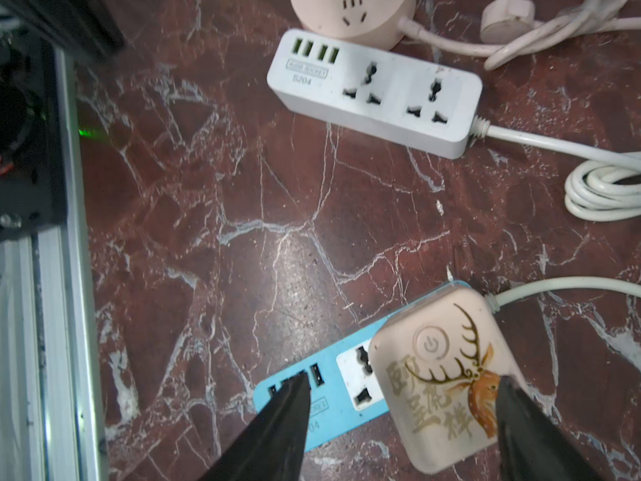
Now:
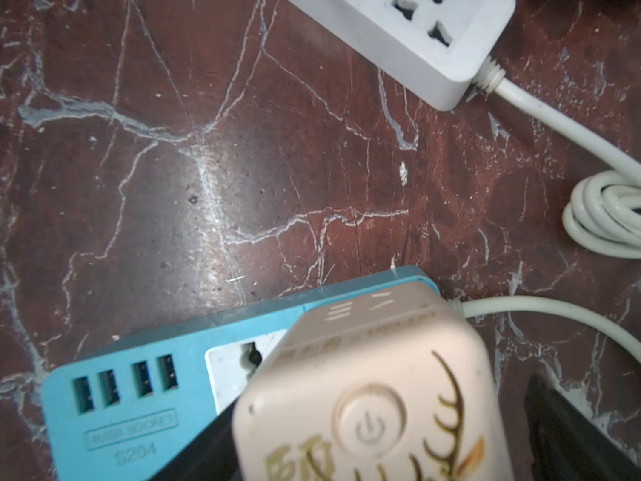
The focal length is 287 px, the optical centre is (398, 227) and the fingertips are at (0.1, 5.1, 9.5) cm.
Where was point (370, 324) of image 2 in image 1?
[423, 303]
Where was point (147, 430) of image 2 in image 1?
[312, 413]
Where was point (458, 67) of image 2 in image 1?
[455, 132]
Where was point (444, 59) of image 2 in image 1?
[445, 131]
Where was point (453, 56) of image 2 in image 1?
[451, 127]
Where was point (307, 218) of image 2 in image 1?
[384, 254]
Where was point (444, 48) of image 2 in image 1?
[444, 125]
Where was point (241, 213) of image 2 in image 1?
[343, 262]
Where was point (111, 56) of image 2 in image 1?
[256, 192]
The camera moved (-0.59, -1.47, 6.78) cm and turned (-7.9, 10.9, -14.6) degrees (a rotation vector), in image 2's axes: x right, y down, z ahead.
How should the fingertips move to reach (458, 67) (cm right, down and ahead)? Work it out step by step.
In image 1: (455, 132)
Lens distortion: small
Corrected for the turn = (455, 132) rotated by (7.9, -10.9, 14.6) degrees = (429, 101)
Shift in y = 101 - 67 = 34 px
Pixels from centre = 101 - 227 = -126 px
Depth = (focal length * move down - pixels from centre * move ahead) / shift = (287 * (-1.47) - (-126) * 6.78) / 34 = (-421.89 - (-854.28)) / 34 = 432.39 / 34 = 12.7 cm
Right of the camera ~ 2.7 cm
Down from the camera ~ -6.6 cm
From the fingertips = (right, down, depth) - fingertips = (2.7, -6.6, 12.7) - (0.1, 5.1, 9.5) = (2.6, -11.7, 3.2) cm
Between the fingers? no
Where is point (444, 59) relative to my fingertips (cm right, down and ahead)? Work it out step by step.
In image 1: (445, 131)
Lens distortion: small
Corrected for the turn = (445, 131) rotated by (7.9, -10.9, 14.6) degrees = (420, 96)
Shift in y = 96 - 59 = 37 px
Pixels from centre = 96 - 227 = -131 px
Depth = (focal length * move down - pixels from centre * move ahead) / shift = (287 * (-1.47) - (-131) * 6.78) / 37 = (-421.89 - (-888.18)) / 37 = 466.29 / 37 = 12.6 cm
Right of the camera ~ 2.0 cm
Down from the camera ~ -6.9 cm
From the fingertips = (right, down, depth) - fingertips = (2.0, -6.9, 12.6) - (0.1, 5.1, 9.5) = (1.9, -12.0, 3.1) cm
Between the fingers? no
